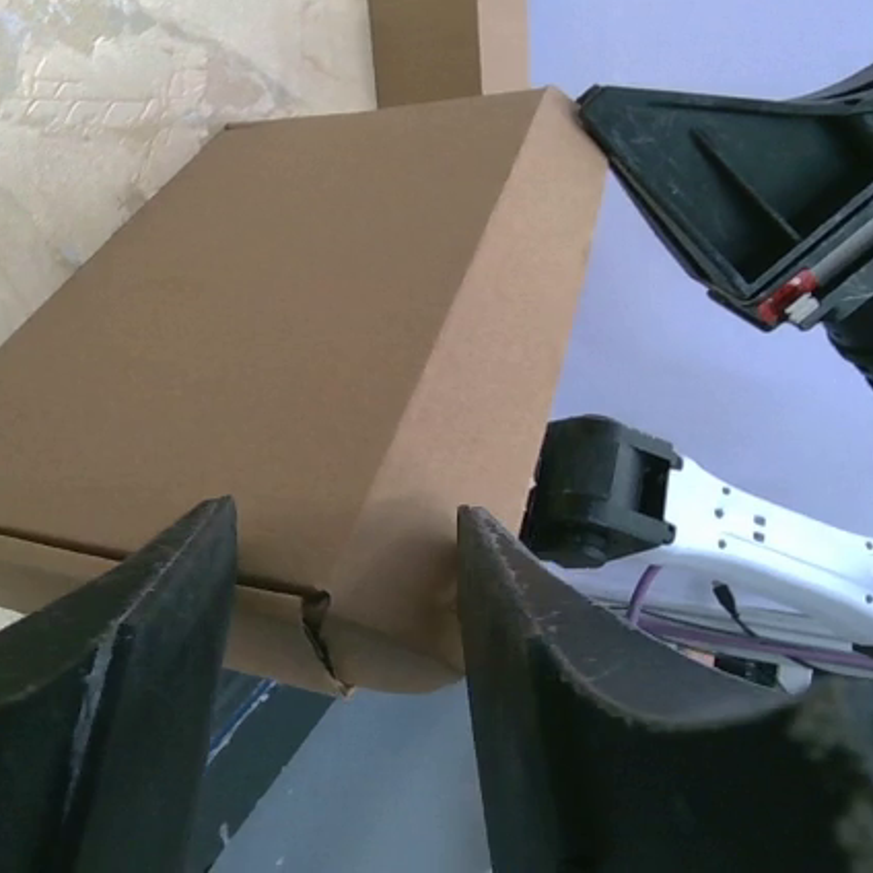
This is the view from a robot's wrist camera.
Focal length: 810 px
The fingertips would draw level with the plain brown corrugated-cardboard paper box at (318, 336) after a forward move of 5.5 cm.
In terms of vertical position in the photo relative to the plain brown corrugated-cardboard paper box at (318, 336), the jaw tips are further down.
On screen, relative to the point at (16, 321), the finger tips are lower.
